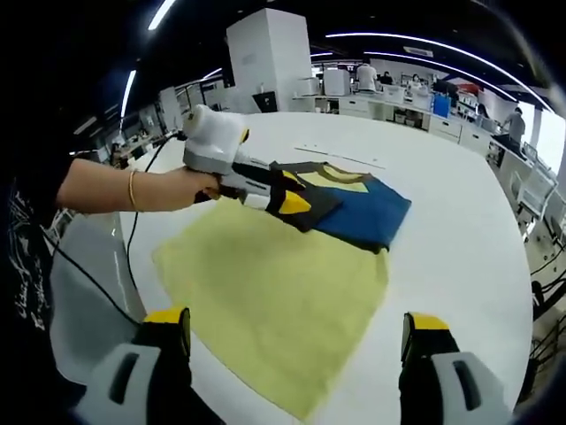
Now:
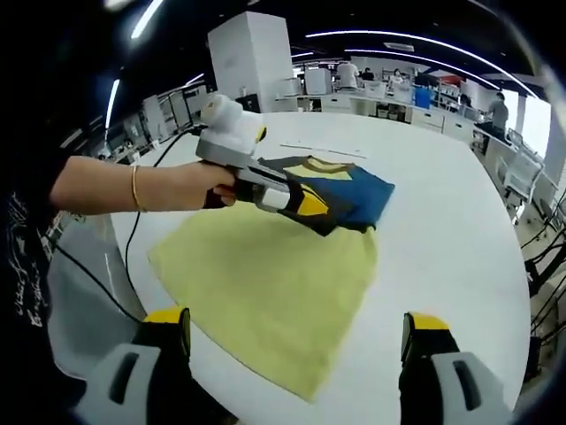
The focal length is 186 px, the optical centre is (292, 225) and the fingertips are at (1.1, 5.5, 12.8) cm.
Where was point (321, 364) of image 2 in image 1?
[319, 387]
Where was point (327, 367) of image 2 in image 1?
[326, 393]
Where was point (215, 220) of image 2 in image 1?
[217, 223]
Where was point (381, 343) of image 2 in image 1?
[384, 368]
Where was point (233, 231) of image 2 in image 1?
[234, 237]
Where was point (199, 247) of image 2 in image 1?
[200, 251]
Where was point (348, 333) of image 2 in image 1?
[349, 358]
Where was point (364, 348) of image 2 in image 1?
[365, 374]
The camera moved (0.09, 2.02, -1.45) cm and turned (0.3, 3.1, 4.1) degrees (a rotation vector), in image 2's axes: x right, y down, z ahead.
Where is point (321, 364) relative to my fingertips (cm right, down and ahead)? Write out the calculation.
In image 1: (319, 387)
Lens distortion: too large to triangulate
Depth by eye ≈ 14.6 cm
Right of the camera ≈ 2.8 cm
Down from the camera ≈ 13.8 cm
From the fingertips = (right, down, depth) - fingertips = (2.8, 13.8, 14.6) - (1.1, 5.5, 12.8) = (1.7, 8.3, 1.8) cm
Between the fingers? no
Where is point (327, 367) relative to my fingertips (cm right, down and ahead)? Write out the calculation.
In image 1: (326, 393)
Lens distortion: too large to triangulate
Depth by eye ≈ 14.2 cm
Right of the camera ≈ 3.5 cm
Down from the camera ≈ 14.1 cm
From the fingertips = (right, down, depth) - fingertips = (3.5, 14.1, 14.2) - (1.1, 5.5, 12.8) = (2.4, 8.6, 1.4) cm
Between the fingers? no
